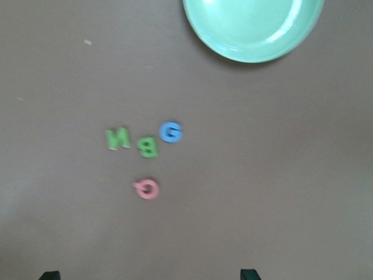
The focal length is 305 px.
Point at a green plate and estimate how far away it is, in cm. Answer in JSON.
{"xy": [253, 14], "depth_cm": 44.4}
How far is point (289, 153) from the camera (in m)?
0.502
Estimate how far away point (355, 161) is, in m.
0.512
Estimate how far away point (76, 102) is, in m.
0.465
